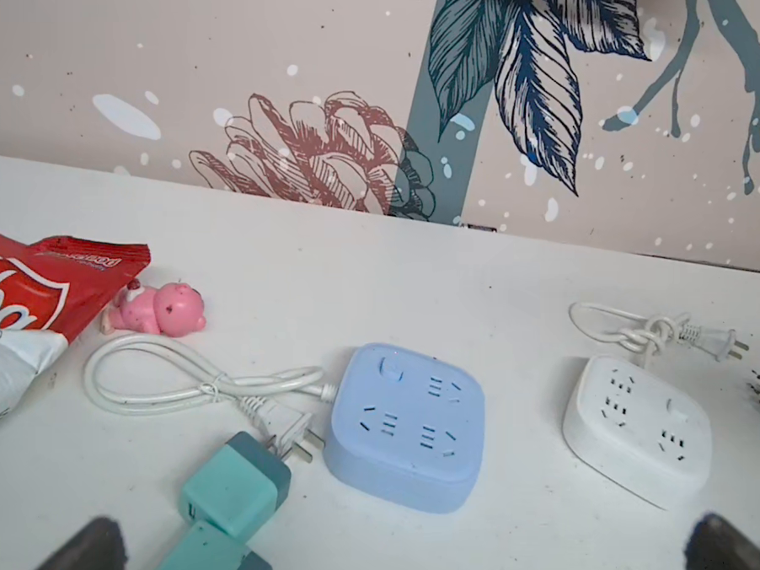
Operator: A cursor meant for the teal plug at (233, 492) was placed on the power strip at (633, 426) by mistake. Which direction, as seen in this photo, corrects it: right or left?
Robot: left
Operator: With the camera looking straight north, which compass direction, west or east, leads from the blue cube socket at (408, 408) toward the power strip?
Robot: east
Operator: If the teal plug slid steadily leftward across the picture while the blue cube socket stayed put, would their side-to-side gap shrink at first?
Robot: no
Operator: When packing a bag, which of the teal plug or the power strip is the less bulky item to fit in?
Robot: the teal plug
Operator: For a product photo, which of the power strip or the teal plug would need the bigger light tent?
Robot: the power strip
